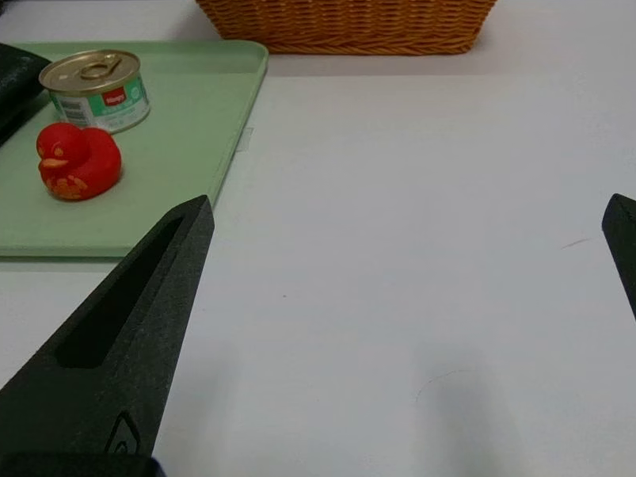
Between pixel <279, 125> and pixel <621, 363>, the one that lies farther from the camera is pixel <279, 125>.
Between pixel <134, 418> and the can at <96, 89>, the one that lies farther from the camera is the can at <96, 89>.
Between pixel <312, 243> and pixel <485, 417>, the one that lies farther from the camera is pixel <312, 243>.
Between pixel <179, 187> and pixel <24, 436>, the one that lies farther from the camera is pixel <179, 187>.
